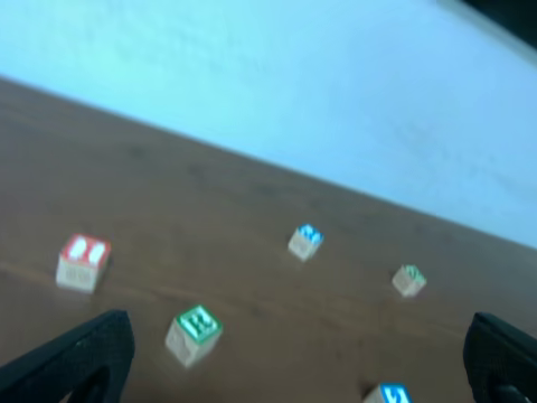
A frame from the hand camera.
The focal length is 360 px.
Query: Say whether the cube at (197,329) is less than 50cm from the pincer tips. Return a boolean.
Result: true
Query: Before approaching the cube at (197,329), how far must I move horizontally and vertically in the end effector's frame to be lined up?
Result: left: 7.7cm, down: 14.5cm
